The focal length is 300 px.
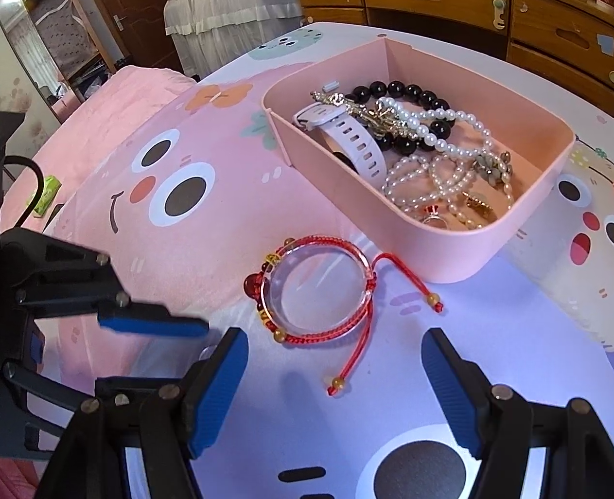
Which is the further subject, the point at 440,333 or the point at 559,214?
the point at 559,214

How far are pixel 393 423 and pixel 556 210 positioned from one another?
0.510ft

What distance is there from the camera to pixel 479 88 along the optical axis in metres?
0.155

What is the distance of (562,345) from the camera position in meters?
0.099

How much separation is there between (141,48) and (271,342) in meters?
3.557

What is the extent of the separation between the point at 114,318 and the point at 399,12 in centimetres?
101.3

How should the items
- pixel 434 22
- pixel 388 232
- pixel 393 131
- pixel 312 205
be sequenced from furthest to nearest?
pixel 434 22 > pixel 312 205 > pixel 393 131 > pixel 388 232

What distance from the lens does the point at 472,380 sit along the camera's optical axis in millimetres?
74

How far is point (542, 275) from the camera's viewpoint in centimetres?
12.0

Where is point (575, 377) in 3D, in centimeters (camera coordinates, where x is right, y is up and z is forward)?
(12.7, -6.2, 8.8)

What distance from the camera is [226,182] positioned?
0.220 meters

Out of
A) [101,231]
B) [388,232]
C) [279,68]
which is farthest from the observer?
[279,68]

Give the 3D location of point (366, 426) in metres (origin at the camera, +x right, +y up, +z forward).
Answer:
(0.025, -0.078, 0.112)

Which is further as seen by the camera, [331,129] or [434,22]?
[434,22]

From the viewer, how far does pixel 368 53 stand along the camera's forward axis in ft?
0.673

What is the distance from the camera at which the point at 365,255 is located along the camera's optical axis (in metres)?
0.156

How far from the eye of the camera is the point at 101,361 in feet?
0.551

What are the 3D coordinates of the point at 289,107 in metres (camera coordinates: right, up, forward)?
(-0.015, 0.105, 0.204)

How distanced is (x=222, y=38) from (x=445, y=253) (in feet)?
5.677

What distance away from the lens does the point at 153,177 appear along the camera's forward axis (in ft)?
0.860

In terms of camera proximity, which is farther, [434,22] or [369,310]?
[434,22]

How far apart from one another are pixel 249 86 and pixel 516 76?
0.985ft

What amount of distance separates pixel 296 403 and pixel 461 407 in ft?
0.260
